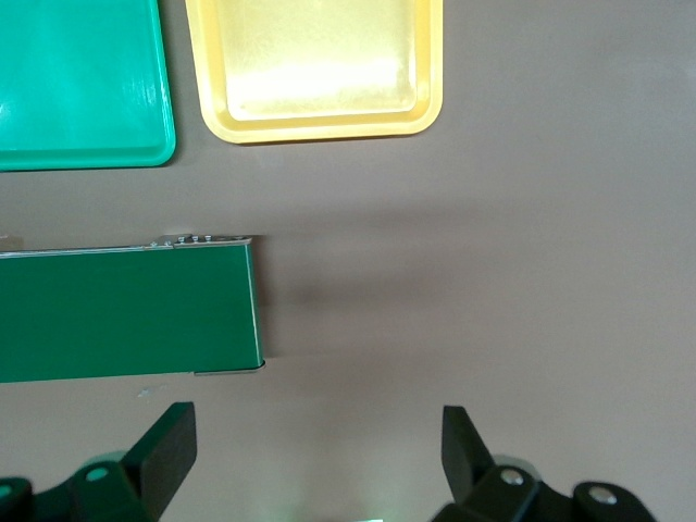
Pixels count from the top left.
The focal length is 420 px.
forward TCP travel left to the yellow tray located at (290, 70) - 34 centimeters
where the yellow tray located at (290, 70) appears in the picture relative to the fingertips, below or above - above
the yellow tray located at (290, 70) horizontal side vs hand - left
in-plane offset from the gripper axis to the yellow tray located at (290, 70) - left: 5 centimeters and up: 24 centimeters
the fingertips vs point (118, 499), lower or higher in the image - higher
